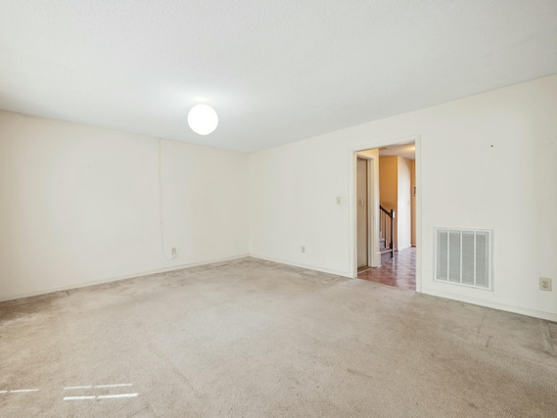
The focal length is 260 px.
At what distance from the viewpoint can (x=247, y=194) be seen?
19.7ft

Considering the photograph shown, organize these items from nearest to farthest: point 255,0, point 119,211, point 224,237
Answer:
1. point 255,0
2. point 119,211
3. point 224,237

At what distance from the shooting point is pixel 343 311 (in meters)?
2.82

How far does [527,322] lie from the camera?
2.57 meters

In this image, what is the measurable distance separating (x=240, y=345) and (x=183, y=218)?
10.6ft

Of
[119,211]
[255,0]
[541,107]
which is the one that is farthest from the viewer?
[119,211]

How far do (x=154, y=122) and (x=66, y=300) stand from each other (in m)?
2.62

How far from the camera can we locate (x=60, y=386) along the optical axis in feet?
5.23

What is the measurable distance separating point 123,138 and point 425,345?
4.77 metres

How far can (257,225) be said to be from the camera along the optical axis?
5.77 metres

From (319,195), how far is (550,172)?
9.03 ft

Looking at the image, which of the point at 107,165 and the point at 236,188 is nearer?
the point at 107,165

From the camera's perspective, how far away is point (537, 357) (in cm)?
199

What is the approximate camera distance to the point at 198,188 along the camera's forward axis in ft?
16.6

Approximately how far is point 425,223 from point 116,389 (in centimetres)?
356

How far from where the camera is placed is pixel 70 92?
260 cm

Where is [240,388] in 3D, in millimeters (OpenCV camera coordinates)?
(-247, 1134, 1610)

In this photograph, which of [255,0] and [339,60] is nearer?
[255,0]

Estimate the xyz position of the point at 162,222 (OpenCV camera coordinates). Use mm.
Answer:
(-2103, 249, 4531)

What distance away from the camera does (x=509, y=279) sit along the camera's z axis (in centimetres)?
283

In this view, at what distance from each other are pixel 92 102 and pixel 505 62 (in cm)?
417

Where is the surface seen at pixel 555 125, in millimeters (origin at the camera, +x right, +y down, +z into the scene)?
(2649, -799, 2598)

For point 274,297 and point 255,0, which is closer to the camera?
point 255,0
